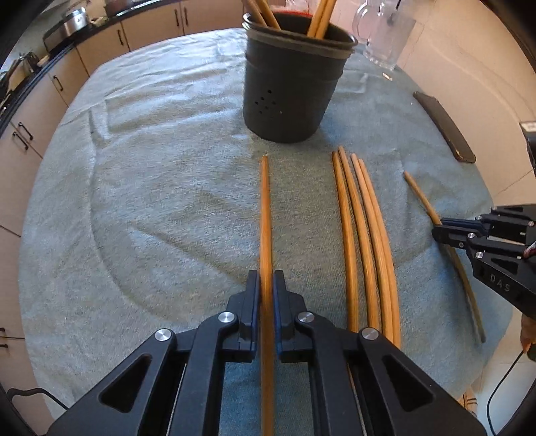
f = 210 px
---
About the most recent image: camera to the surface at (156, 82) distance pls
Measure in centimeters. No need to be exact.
20

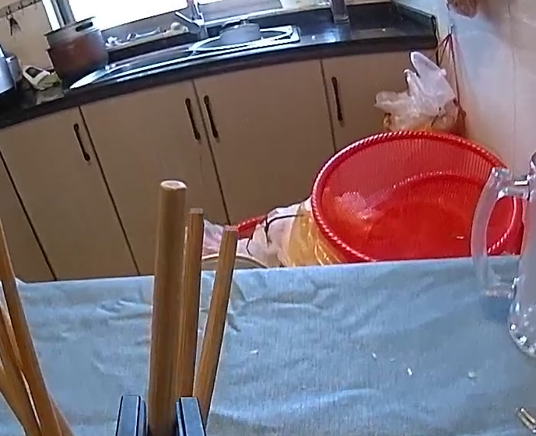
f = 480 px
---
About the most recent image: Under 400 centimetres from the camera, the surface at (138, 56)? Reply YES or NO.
YES

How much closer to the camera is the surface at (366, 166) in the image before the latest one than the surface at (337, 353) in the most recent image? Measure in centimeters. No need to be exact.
21

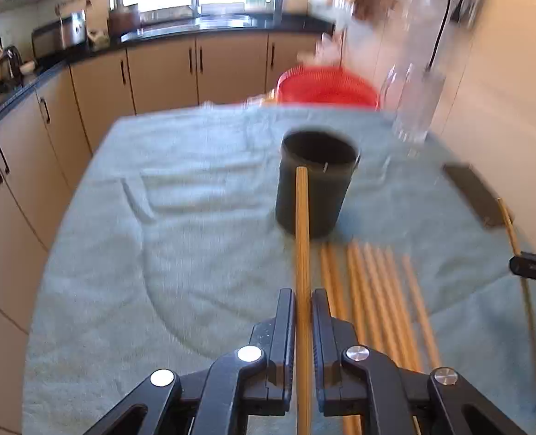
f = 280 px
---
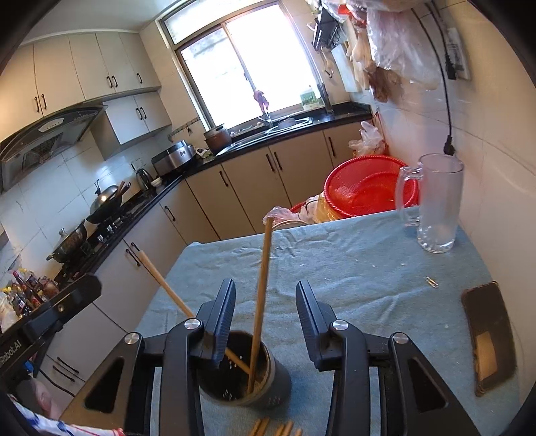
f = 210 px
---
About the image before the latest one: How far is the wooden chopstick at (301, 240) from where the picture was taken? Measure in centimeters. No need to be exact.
14

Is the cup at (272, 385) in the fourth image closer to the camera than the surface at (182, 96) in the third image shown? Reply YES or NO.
YES

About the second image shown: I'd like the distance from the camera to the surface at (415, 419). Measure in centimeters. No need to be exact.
31

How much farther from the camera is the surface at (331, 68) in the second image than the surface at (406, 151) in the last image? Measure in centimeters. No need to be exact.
61

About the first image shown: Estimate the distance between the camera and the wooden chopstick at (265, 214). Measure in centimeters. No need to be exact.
14

